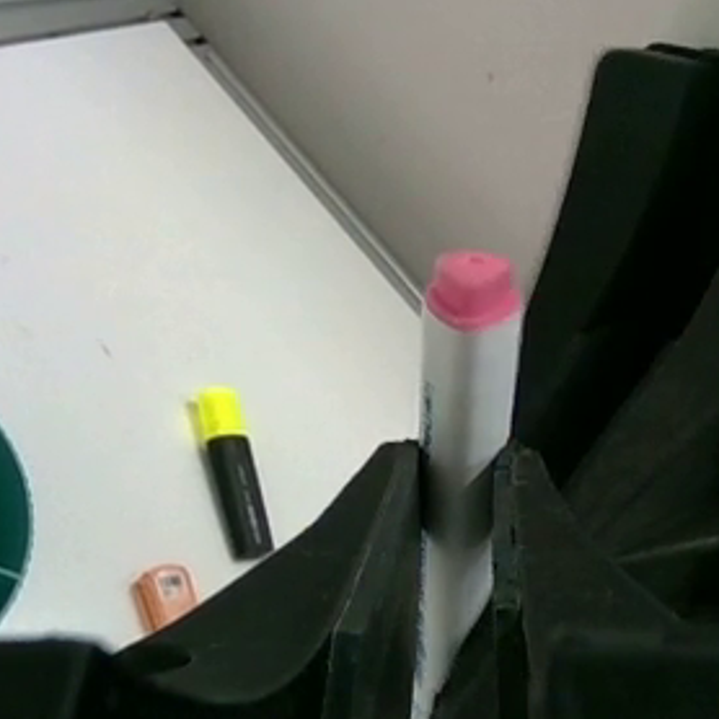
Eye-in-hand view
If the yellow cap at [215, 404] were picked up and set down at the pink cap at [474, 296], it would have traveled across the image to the right.
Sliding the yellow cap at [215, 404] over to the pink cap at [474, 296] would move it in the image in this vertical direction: up.
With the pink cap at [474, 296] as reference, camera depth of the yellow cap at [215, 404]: farther.
